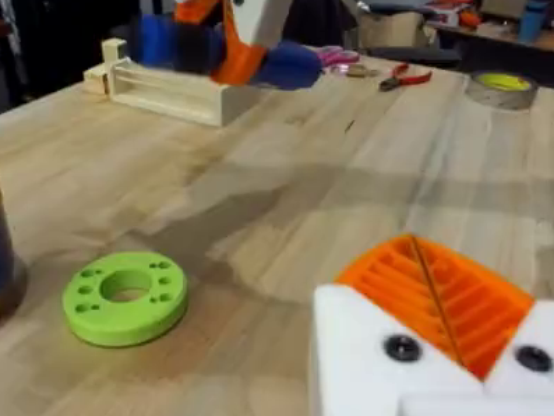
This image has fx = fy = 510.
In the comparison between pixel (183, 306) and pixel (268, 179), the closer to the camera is pixel (183, 306).
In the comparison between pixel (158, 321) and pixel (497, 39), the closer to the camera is pixel (158, 321).
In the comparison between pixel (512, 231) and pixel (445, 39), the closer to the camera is pixel (512, 231).
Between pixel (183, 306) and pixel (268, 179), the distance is 0.22m.
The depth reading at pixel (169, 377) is 0.34m.
